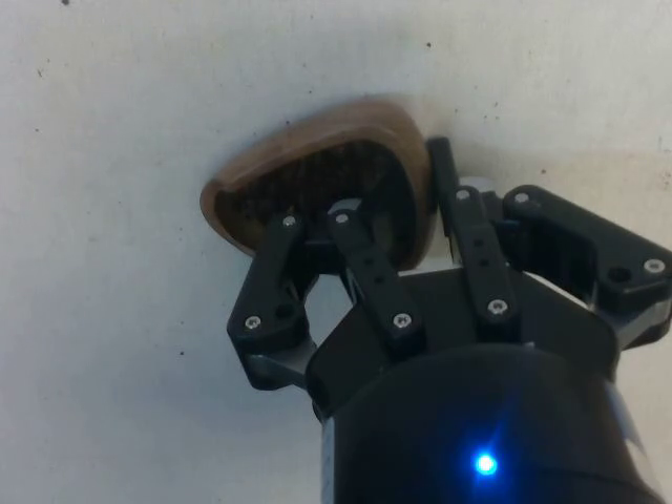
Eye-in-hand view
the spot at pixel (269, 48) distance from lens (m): 0.237
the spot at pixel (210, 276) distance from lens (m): 0.311
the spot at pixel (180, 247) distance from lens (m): 0.302
